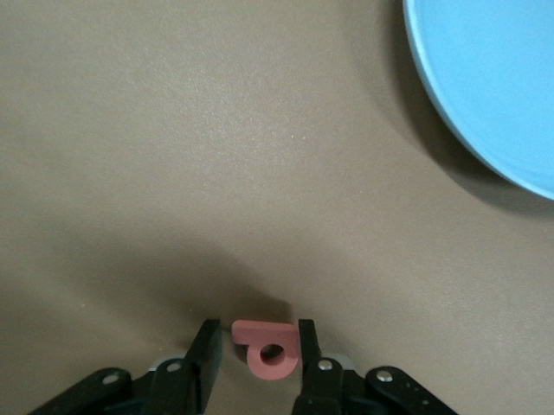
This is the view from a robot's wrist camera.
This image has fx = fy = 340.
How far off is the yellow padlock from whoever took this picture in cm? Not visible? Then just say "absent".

absent

